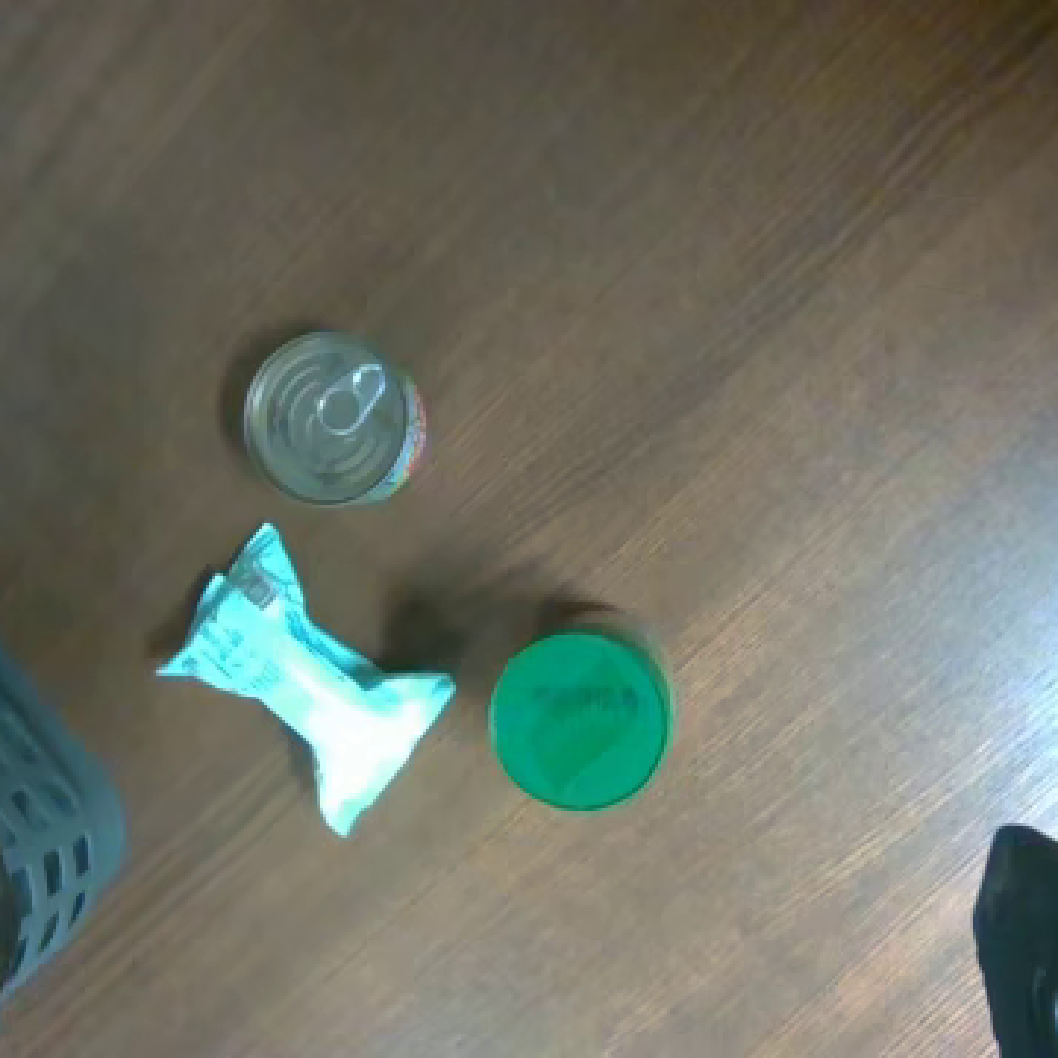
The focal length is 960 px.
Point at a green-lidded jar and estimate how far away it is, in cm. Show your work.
Location: (583, 689)
Edge pixels: (581, 624), (581, 809)
Size in the image = 809 - 624 = 185 px
Physical size ≈ 6.7 cm
Distance from the camera = focal length × physical size / size in the image = 960 × 6.7 / 185 = 34.8 cm
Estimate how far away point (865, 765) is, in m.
0.407
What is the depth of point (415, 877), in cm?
44.6
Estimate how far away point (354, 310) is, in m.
0.447
